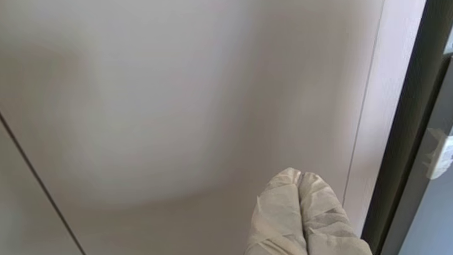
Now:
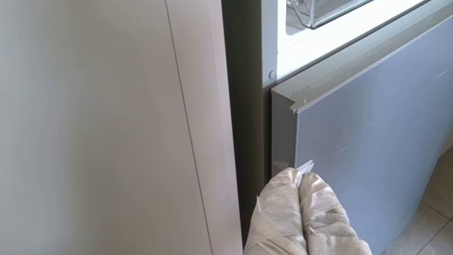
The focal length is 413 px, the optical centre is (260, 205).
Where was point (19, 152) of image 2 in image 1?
[250, 50]
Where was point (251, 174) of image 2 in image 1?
[401, 141]
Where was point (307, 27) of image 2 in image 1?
out of view
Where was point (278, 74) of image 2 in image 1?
out of view
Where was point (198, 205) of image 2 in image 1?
[350, 148]
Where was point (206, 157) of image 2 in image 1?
[372, 105]
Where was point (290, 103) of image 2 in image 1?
out of view
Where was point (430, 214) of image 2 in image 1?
out of view
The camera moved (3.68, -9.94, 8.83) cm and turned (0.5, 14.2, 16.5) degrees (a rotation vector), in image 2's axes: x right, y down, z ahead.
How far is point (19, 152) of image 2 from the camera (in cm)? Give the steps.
Match in image 1: (250, 50)
Lens distortion: small
Without the rotation = (250, 50) rotated by (-0.5, -14.2, -16.5) degrees = (100, 71)
Parallax in x = 100 - 19 = 81 px
Pixels from centre = 100 - 260 = -160 px
Depth = (focal length * move right - pixels from centre * move ahead) / parallax = (413 * 3.68 - (-160) * 8.83) / 81 = (1519.84 - (-1412.8)) / 81 = 2932.64 / 81 = 36.2 cm
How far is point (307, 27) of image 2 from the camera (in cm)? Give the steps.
Match in image 1: out of view, so can't triangulate
Estimated depth: about 52.0 cm
